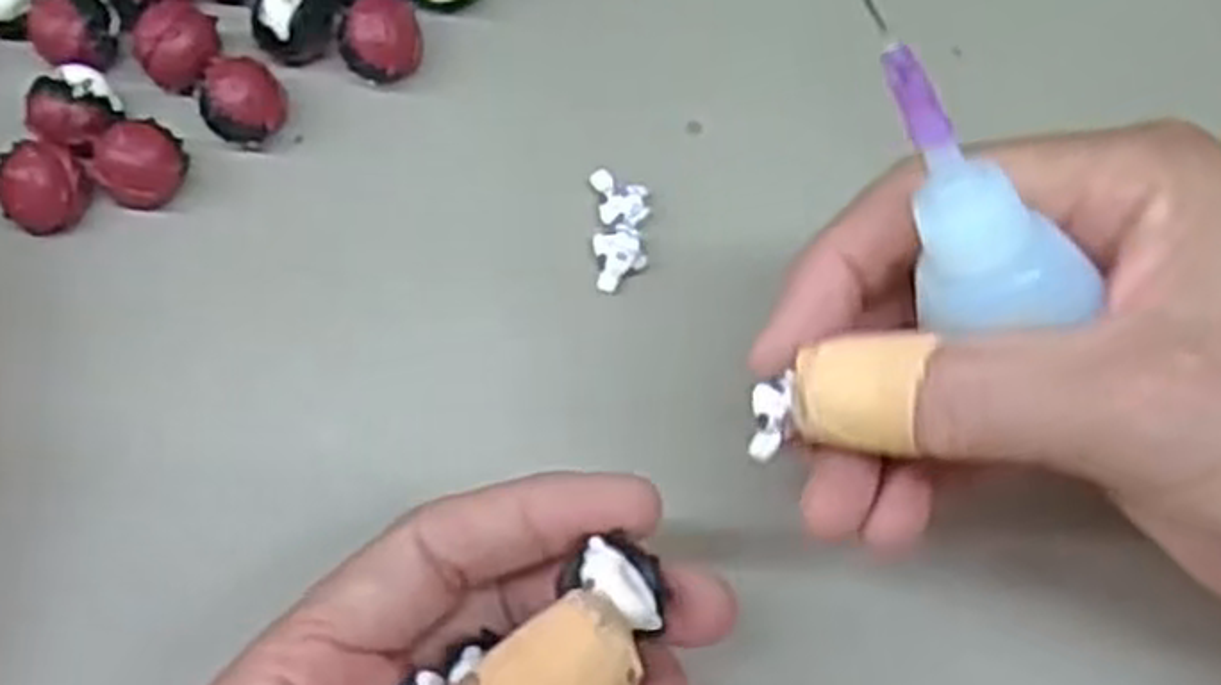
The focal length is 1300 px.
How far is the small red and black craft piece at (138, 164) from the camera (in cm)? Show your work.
Opposite edges: (87, 165), (189, 165)
Actual span ≈ 2.4 cm
Span in pixels = 189 − 87 = 102 px
Depth = focal length × actual span ÷ span in pixels = 1300 × 2.4 ÷ 102 = 30.6 cm
